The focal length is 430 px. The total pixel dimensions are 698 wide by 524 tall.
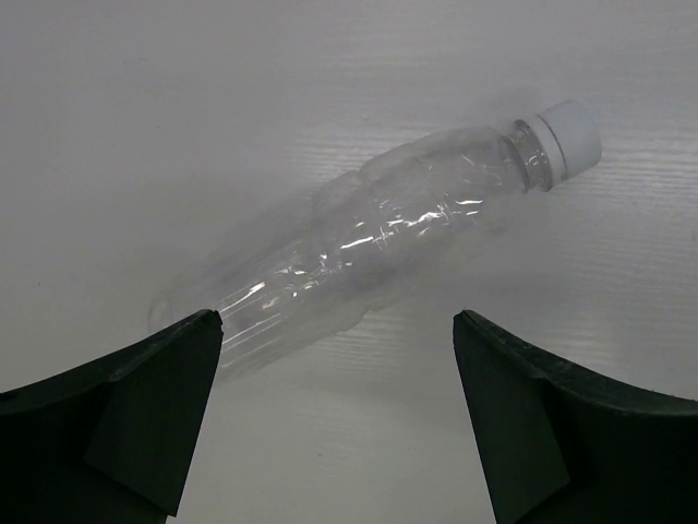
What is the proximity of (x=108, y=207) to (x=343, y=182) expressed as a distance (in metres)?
0.15

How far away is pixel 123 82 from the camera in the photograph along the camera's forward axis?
0.830 feet

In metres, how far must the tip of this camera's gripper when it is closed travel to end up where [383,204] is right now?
0.09

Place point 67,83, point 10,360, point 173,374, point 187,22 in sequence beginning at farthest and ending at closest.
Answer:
1. point 10,360
2. point 67,83
3. point 187,22
4. point 173,374

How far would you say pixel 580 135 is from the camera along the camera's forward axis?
0.564 ft

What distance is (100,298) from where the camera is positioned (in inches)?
11.08

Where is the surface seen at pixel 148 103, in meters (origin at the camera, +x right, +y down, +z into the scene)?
(-0.121, -0.098, 0.251)

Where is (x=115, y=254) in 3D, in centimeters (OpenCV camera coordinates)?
(-15.3, -0.9, 27.3)

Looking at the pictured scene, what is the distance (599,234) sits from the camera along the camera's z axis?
0.673ft

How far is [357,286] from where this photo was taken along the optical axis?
23.7 centimetres

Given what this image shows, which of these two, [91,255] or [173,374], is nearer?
[173,374]

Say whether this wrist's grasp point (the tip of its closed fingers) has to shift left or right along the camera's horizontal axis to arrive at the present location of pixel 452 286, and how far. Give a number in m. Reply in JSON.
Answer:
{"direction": "right", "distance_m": 0.059}

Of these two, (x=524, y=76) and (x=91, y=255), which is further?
(x=91, y=255)

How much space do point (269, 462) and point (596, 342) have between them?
20.4 centimetres

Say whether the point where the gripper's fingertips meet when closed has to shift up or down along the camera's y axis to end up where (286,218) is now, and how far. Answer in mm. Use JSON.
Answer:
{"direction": "up", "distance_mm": 44}

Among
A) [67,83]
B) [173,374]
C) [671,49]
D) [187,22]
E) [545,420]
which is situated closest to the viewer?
[545,420]

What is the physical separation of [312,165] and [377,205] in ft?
0.14

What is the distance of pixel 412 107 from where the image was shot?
217mm

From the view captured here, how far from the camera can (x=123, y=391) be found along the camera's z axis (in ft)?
0.29

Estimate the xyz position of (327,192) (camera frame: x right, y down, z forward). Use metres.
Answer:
(-0.013, -0.041, 0.233)

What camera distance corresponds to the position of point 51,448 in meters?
0.07

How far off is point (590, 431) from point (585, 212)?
0.555ft

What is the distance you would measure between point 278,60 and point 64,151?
0.507ft

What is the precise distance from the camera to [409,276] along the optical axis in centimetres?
23.0

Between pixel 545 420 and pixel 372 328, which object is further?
pixel 372 328

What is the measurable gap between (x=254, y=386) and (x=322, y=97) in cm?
17.4

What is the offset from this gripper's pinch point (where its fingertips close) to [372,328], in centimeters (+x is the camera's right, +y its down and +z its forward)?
(1.7, 1.7, 9.1)
